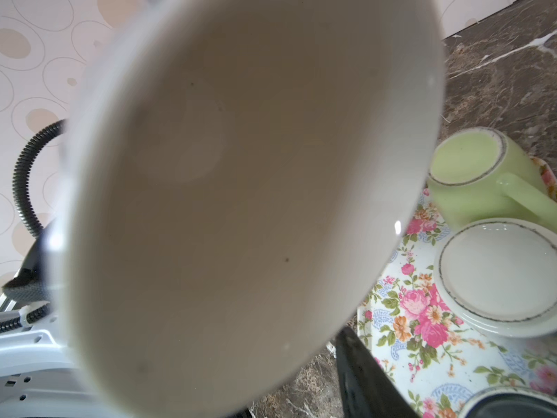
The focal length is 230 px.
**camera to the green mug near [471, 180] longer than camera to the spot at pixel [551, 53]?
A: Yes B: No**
B

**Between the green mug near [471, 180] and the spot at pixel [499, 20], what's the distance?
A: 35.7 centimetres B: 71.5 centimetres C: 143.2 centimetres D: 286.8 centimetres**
A

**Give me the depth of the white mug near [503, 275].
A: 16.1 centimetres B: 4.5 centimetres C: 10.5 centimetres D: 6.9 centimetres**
A

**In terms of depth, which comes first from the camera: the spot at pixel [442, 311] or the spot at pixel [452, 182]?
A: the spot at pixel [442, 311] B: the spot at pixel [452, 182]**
B

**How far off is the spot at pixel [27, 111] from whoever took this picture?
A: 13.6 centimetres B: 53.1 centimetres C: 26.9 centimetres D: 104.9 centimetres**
B

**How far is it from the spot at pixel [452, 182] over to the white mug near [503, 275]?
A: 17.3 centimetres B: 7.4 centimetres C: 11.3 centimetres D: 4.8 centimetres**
B

